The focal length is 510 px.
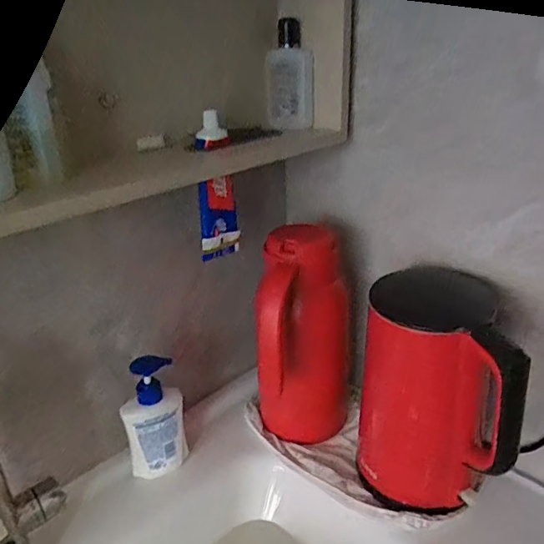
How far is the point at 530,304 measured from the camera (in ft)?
1.845

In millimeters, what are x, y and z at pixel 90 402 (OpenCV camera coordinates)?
(-239, 172, 676)

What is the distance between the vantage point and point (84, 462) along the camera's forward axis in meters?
0.666

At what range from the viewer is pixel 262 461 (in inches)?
28.73

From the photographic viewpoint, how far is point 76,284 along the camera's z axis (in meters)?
0.631

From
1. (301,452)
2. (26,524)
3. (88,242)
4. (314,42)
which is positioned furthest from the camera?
(314,42)

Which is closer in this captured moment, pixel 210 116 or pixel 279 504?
pixel 210 116

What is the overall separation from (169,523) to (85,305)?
0.309 metres

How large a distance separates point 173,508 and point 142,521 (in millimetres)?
43

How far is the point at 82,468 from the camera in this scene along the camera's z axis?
26.12 inches

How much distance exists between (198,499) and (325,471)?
0.186 metres

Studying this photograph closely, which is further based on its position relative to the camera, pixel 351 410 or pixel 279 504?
pixel 351 410

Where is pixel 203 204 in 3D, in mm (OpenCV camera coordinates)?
(-81, -80, 604)

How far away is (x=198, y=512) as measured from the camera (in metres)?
0.695

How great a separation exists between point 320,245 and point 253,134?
0.156 metres

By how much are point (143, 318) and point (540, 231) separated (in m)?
0.494

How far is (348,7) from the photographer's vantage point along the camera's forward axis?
63.6 cm

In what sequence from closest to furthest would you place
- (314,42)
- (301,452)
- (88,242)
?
(88,242)
(301,452)
(314,42)

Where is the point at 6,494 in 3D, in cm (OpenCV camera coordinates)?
(-26.1, 21.8, 50.5)

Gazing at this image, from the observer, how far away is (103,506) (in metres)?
0.656

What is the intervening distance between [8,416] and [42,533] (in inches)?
5.59

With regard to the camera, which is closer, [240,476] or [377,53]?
[377,53]

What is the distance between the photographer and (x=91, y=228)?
60.8cm
